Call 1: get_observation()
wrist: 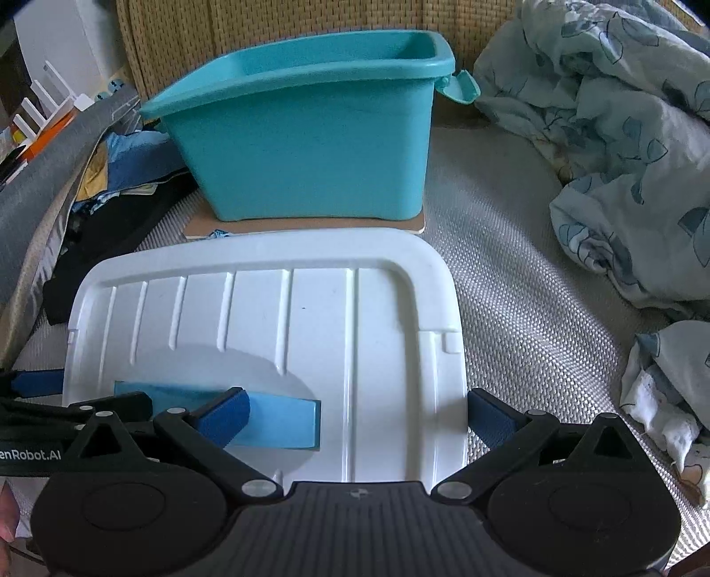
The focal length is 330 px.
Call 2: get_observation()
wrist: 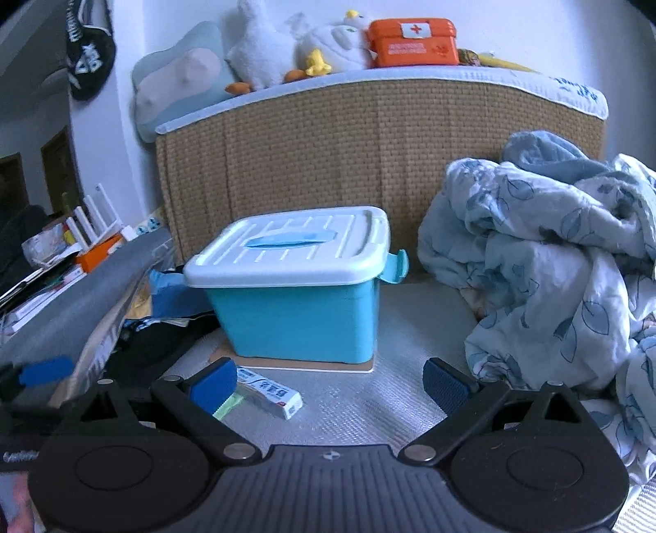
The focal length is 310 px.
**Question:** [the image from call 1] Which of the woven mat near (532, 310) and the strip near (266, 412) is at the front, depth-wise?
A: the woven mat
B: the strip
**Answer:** B

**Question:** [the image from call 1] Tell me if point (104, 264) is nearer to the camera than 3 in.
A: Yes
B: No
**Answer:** B

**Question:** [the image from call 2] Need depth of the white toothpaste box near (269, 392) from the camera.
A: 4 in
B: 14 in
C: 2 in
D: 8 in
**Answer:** B

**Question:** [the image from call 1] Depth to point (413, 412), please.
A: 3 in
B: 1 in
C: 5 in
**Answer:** C

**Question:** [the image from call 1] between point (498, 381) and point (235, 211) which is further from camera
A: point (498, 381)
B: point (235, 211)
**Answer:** B

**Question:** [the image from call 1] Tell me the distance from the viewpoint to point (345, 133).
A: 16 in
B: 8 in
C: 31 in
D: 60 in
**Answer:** B

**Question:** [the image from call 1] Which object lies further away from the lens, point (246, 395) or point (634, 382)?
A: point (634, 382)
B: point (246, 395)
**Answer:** A

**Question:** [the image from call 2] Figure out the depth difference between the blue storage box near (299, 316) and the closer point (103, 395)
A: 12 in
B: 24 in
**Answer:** A

